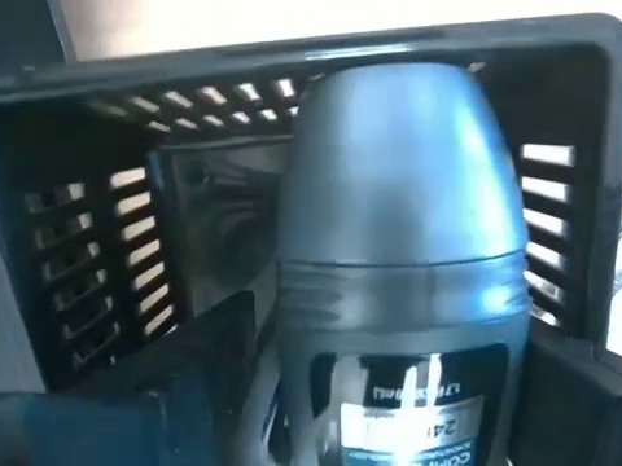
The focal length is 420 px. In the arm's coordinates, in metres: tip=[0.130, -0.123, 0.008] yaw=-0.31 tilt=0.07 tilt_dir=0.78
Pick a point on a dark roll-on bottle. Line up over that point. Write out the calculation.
Dark roll-on bottle: at (404, 304)
Spot straight below the gripper: (366, 309)
Offset right in the picture: about 0.001 m
Offset up in the picture: about 0.020 m
Picture right, in the arm's axes = (cos(yaw), sin(yaw)) = (cos(-0.31), sin(-0.31)) = (0.952, -0.305)
Picture up, in the arm's axes = (-sin(yaw), cos(yaw)) = (0.305, 0.952)
Move = offset right * picture right + offset up * picture up = 0.001 * (0.952, -0.305) + 0.020 * (0.305, 0.952) = (0.007, 0.019) m
Target = tip + move = (0.130, -0.123) + (0.007, 0.019) = (0.137, -0.104) m
Length of the move = sqrt(0.007^2 + 0.019^2) = 0.02025 m
Already lined up (within 0.02 m)? 0.02025 >= 0.02, so no
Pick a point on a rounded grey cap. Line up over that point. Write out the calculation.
Rounded grey cap: at (401, 194)
Spot straight below the gripper: (366, 309)
Offset right in the picture: about 0.001 m
Offset up in the picture: about 0.037 m
Picture right, in the arm's axes = (cos(yaw), sin(yaw)) = (cos(-0.31), sin(-0.31)) = (0.952, -0.305)
Picture up, in the arm's axes = (-sin(yaw), cos(yaw)) = (0.305, 0.952)
Move = offset right * picture right + offset up * picture up = 0.001 * (0.952, -0.305) + 0.037 * (0.305, 0.952) = (0.012, 0.035) m
Target = tip + move = (0.130, -0.123) + (0.012, 0.035) = (0.142, -0.088) m
Length of the move = sqrt(0.012^2 + 0.035^2) = 0.037 m
Already lined up (within 0.02 m)? 0.037 >= 0.02, so no
